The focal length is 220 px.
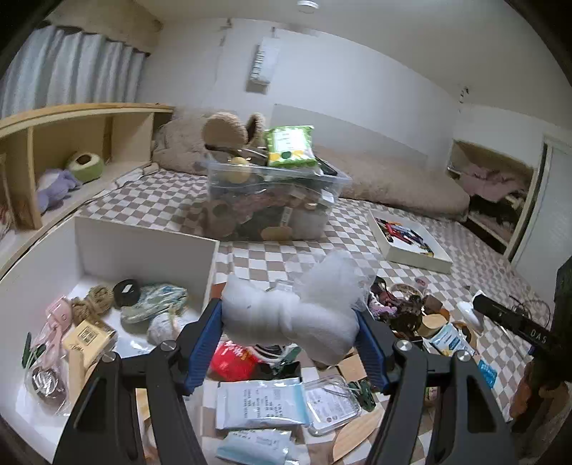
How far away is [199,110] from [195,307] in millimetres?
1084

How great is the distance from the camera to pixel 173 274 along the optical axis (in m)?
0.302

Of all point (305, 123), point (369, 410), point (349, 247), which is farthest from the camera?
point (305, 123)

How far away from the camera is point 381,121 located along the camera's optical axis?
1.162 m

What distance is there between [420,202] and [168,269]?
1.243 m

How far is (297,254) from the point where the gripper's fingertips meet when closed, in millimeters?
411

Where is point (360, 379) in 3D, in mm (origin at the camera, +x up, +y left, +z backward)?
(-184, -104, -248)

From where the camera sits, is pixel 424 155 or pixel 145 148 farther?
pixel 424 155

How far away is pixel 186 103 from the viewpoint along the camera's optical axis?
1000mm

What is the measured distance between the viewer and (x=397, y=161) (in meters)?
1.235

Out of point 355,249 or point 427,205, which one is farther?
point 427,205

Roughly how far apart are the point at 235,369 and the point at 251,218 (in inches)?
14.65

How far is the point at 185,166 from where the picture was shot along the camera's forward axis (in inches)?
33.80

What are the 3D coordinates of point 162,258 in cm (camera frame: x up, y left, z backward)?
(-1.9, 17.8, -28.9)

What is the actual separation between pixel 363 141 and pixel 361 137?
31 millimetres

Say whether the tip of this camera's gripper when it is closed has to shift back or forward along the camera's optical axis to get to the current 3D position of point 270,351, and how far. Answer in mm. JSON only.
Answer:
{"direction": "forward", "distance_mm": 145}

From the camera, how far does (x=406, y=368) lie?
0.194ft

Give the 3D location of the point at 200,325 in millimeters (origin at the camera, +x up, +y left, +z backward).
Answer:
(-35, 37, -87)

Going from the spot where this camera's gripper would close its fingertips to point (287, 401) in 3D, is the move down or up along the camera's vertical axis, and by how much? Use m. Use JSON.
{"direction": "down", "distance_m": 0.134}

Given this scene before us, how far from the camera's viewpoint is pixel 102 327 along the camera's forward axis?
0.636ft

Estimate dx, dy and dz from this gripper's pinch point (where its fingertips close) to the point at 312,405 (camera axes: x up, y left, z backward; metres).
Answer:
(-0.163, -0.036, -0.088)

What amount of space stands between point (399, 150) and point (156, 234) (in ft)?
5.042

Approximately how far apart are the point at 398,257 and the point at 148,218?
71.8 cm

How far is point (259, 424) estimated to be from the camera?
6.53 inches

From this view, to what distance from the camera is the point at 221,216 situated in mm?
509

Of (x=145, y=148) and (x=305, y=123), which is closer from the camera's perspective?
(x=145, y=148)

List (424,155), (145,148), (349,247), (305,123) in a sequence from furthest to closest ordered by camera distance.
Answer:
(424,155) → (305,123) → (145,148) → (349,247)
